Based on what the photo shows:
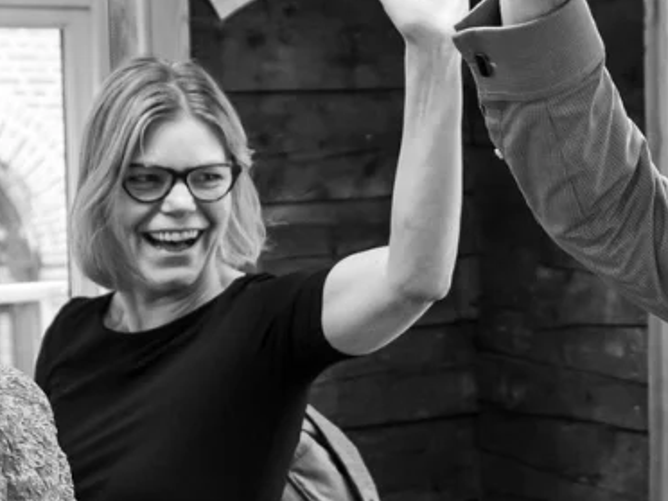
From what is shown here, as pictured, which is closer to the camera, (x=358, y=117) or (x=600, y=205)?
(x=600, y=205)

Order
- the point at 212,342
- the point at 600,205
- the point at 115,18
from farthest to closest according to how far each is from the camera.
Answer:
the point at 115,18 → the point at 212,342 → the point at 600,205

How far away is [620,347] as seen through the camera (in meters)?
2.85

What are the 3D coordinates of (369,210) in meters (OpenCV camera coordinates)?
(0.07, -0.08, 3.15)

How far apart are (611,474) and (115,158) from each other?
1.50 metres

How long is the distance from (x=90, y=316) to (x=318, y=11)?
4.37 ft

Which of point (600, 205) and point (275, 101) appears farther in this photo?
point (275, 101)

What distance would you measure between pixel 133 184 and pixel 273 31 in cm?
138

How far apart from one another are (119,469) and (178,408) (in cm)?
9

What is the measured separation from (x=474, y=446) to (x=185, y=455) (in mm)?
1726

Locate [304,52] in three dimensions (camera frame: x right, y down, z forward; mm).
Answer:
(-55, -380, 3050)

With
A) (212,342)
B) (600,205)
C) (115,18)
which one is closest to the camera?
(600,205)

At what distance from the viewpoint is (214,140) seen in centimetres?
172

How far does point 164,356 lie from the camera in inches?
68.2

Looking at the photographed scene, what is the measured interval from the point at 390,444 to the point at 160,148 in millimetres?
1617

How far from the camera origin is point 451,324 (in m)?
3.25

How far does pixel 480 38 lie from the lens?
1403 millimetres

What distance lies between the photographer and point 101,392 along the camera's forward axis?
1714mm

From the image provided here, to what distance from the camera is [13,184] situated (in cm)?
296

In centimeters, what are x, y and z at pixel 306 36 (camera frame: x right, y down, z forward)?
(-5, -41, 305)

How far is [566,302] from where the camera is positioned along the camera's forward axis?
2982 mm

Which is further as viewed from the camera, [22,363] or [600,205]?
[22,363]

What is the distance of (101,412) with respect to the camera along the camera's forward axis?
169cm
